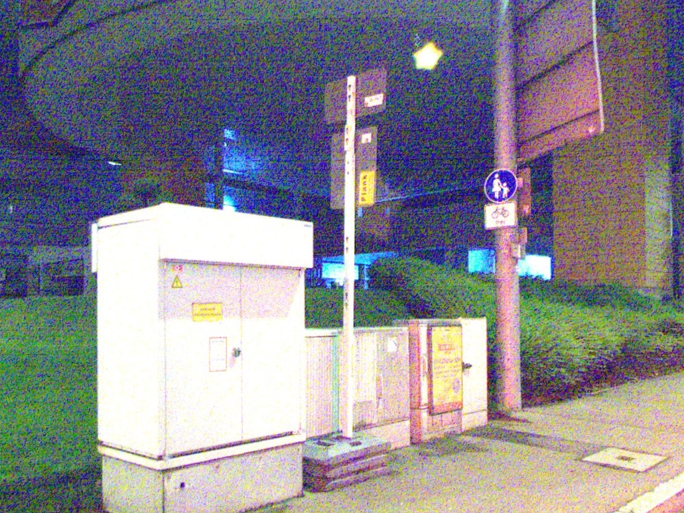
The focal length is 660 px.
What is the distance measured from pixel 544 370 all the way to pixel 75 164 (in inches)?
1905

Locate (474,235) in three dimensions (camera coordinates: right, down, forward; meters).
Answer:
(8.59, -1.31, 46.05)

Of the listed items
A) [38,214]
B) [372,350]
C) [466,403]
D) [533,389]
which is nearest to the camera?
[372,350]

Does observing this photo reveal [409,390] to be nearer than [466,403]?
Yes

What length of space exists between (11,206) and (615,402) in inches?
2304

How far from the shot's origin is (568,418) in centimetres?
810

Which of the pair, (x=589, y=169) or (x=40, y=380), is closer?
(x=40, y=380)

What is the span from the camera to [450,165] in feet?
166

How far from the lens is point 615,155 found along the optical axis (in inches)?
1057

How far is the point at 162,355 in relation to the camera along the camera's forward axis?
3.71 m

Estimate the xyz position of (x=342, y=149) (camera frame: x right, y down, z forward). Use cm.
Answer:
(-2, -83, 552)

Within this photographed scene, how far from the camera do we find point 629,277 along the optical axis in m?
26.2

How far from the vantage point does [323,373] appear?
5.44 m

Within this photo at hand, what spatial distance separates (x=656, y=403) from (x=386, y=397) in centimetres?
511

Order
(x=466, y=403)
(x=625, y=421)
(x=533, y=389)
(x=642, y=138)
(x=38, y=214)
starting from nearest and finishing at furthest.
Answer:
1. (x=466, y=403)
2. (x=625, y=421)
3. (x=533, y=389)
4. (x=642, y=138)
5. (x=38, y=214)

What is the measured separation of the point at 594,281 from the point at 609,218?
2.31m

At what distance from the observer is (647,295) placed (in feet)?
76.0

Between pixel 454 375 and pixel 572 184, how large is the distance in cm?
2238

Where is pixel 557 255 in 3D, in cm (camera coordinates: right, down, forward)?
(836, 0, 2784)

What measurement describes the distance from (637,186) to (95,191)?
40196 millimetres

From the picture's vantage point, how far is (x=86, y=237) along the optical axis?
51.1 m

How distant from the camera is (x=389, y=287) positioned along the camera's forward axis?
17.3 meters

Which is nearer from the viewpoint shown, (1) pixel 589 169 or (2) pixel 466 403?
(2) pixel 466 403
